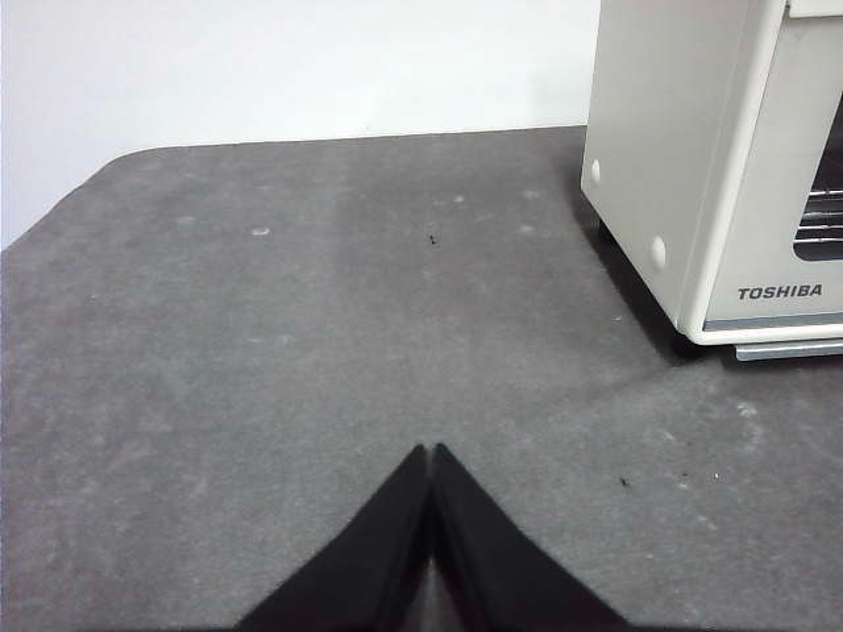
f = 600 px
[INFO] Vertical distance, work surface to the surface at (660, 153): 10.3 centimetres.
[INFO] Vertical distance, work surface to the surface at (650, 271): 4.1 centimetres.
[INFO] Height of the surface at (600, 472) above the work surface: 0.0 centimetres.
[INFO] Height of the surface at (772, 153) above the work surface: 12.4 centimetres.
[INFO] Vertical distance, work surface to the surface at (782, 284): 5.8 centimetres.
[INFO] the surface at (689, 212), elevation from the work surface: 8.9 centimetres.
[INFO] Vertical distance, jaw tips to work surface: 11.7 centimetres.
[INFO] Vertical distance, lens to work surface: 21.0 centimetres.
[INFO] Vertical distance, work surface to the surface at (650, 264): 4.4 centimetres.
